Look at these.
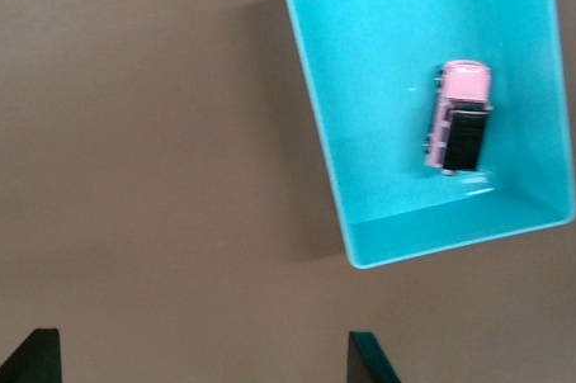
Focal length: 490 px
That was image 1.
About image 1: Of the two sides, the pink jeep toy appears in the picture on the right.
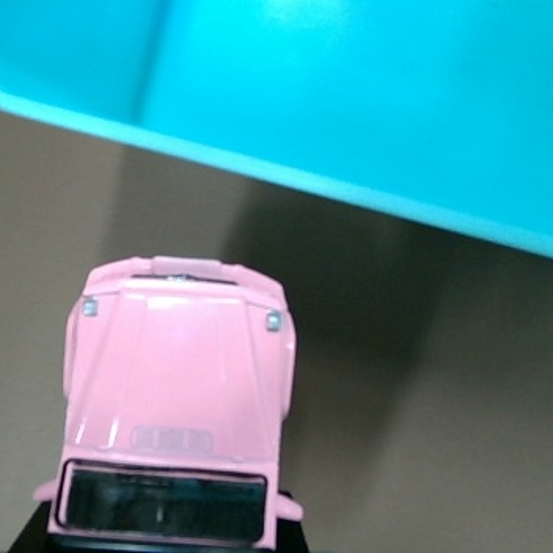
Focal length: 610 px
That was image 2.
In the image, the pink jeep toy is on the left.
